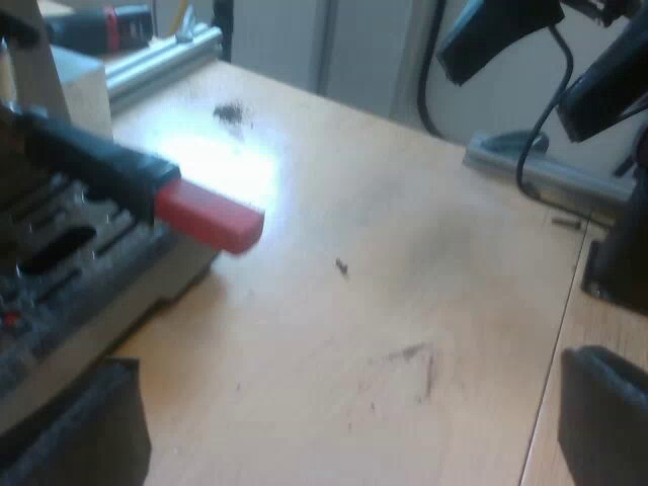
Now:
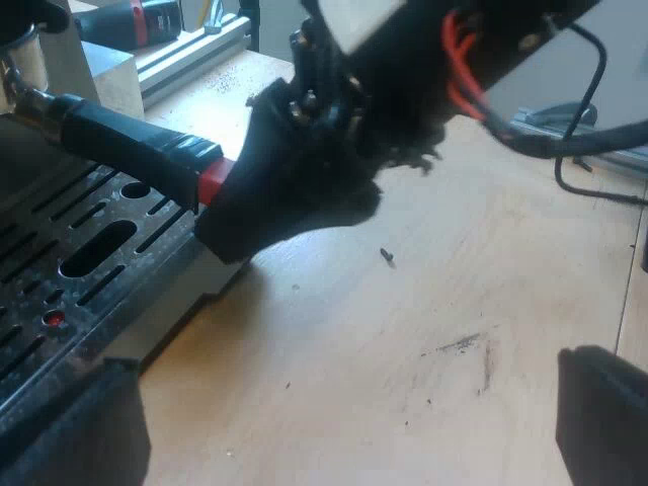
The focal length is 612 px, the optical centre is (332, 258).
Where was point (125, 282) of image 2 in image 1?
[82, 284]
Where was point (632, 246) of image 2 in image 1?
[573, 267]
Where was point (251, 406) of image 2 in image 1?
[201, 407]
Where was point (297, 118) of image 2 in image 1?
moved
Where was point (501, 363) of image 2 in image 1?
[443, 373]
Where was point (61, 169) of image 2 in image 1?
[25, 171]
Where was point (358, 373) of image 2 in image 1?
[307, 378]
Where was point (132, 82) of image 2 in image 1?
[100, 91]
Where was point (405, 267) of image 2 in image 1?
[358, 279]
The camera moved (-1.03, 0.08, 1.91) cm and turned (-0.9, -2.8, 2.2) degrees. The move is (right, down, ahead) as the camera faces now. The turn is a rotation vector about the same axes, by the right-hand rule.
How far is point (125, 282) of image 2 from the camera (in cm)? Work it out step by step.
In image 1: (82, 284)
Lens distortion: small
With the camera's turn undone = (82, 284) rotated by (0.9, 2.8, -2.2) degrees = (117, 283)
Disparity in x = 117 − 125 = -8 px, too small to triangulate
Depth ≈ 34.7 cm
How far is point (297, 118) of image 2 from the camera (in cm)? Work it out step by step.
In image 1: it moved, so can't triangulate
Depth ≈ 23.6 cm
